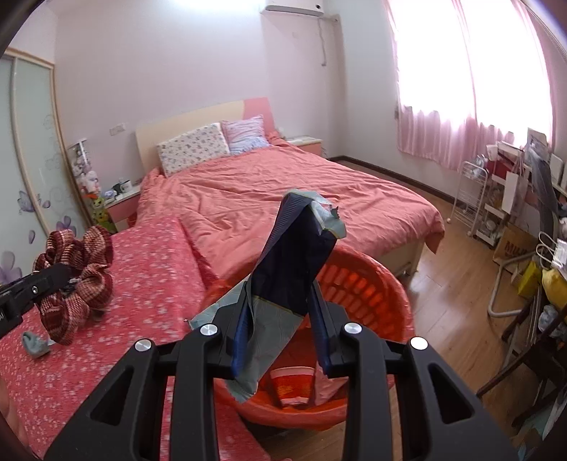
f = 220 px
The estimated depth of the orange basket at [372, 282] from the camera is 294 millimetres.
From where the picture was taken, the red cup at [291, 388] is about 334 millimetres away.
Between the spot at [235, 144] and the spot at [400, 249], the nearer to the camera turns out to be the spot at [400, 249].
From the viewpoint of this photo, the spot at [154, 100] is 1680 millimetres away.
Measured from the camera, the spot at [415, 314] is 913 millimetres away.
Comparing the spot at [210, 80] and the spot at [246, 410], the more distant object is the spot at [210, 80].
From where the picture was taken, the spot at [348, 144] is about 2862 millimetres away.
